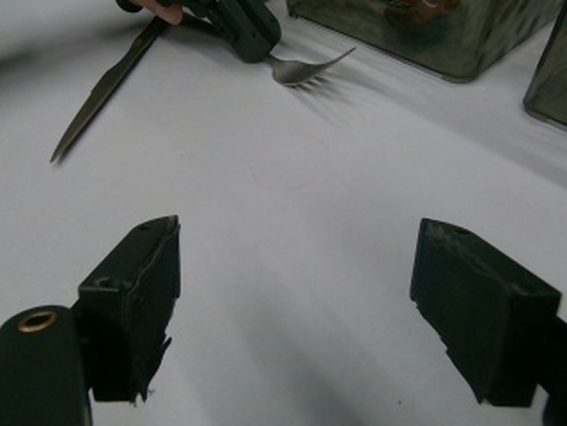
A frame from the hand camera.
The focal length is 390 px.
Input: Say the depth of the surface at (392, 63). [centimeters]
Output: approximately 23.0 centimeters
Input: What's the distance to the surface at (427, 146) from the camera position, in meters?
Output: approximately 0.185 meters
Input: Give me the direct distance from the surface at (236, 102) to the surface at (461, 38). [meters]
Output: approximately 0.122 meters
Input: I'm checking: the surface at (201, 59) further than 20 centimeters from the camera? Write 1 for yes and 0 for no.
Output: 1
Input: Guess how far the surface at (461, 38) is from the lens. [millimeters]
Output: approximately 194 millimeters
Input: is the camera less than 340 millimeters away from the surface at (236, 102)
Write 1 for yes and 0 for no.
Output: 1
